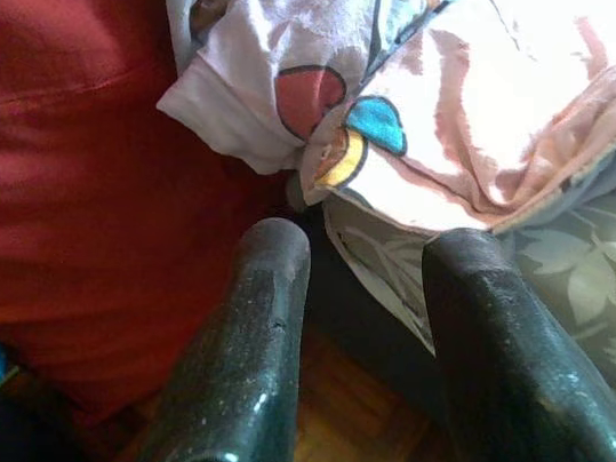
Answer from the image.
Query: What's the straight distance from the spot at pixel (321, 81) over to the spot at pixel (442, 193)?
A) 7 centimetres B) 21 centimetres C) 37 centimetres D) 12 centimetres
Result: D
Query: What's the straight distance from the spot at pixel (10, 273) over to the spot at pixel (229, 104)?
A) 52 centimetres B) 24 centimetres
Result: B
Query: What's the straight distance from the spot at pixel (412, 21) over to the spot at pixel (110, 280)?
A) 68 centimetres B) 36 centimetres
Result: B
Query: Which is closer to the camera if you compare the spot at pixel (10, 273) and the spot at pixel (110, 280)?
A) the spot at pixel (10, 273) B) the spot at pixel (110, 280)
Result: A
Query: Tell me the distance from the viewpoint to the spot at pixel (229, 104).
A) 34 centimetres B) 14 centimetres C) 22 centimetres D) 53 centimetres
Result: A
